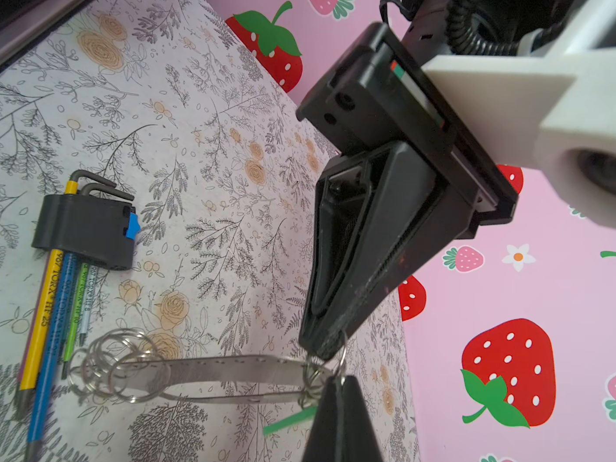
Question: Camera distance of the point at [427, 384]?
Answer: 62.1 centimeters

Question: The point at [45, 261] or the point at [322, 231]: which one is farther away from the camera?
Answer: the point at [45, 261]

Question: Please report the distance between the lens and the point at [85, 440].
Answer: 21.7 centimeters

Question: Which is nearest the camera out of the point at [113, 364] and the point at [567, 371]?
Answer: the point at [113, 364]

Question: i need the depth for the point at [551, 339]
Answer: 51.0 centimeters

Question: how far apart the point at [427, 384] and the point at [322, 231]
Answer: 63.0 centimeters

